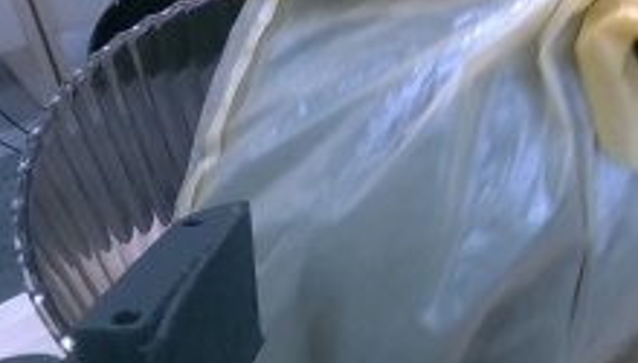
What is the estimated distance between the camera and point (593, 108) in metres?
0.13

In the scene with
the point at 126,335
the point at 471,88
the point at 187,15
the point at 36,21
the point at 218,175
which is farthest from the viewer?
the point at 36,21

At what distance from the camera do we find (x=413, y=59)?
0.14 m

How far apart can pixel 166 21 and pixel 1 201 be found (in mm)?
1391

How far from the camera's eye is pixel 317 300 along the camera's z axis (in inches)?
5.64

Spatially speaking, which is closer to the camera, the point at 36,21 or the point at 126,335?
the point at 126,335

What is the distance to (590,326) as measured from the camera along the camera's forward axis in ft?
0.46

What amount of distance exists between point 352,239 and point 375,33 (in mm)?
48

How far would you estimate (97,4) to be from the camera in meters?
1.56

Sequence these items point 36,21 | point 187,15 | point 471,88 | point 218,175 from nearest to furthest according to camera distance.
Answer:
point 471,88
point 218,175
point 187,15
point 36,21

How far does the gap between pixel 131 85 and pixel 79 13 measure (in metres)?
1.47

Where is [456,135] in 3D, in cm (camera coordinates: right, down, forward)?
(3.0, -1.0, 13.5)

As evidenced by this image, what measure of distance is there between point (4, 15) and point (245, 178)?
1497 mm

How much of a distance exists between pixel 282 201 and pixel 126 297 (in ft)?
0.24

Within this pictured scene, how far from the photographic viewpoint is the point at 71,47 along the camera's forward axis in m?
1.59

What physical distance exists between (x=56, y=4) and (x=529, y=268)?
1565mm

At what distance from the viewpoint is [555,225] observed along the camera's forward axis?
13.4 cm

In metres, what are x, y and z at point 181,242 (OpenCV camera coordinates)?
(-0.019, 0.008, 0.090)

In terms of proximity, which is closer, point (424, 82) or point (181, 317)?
point (181, 317)

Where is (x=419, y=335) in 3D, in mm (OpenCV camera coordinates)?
(22, 34, 137)

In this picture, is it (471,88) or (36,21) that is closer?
(471,88)

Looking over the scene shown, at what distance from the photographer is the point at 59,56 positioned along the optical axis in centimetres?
158.3

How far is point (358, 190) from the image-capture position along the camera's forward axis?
13.9 centimetres
